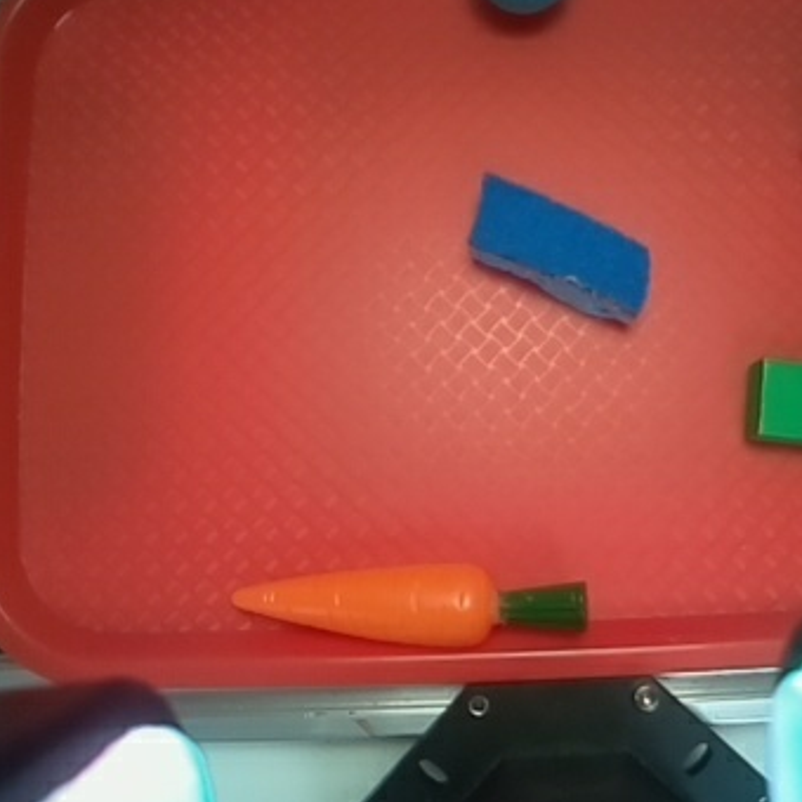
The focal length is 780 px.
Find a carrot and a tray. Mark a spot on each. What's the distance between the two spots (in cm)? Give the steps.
Carrot: at (399, 605), depth ≈ 26.0 cm
Tray: at (140, 347), depth ≈ 28.0 cm
Difference in the image plane ≈ 13.2 cm
Depth difference = 28.0 − 26.0 = 2.0 cm
Distance = √(difference in the image plane² + depth difference²) = √(13.2² + 2.0²) = 13.4 cm
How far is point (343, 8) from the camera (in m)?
0.291
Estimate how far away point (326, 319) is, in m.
0.283
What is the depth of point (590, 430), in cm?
28.2
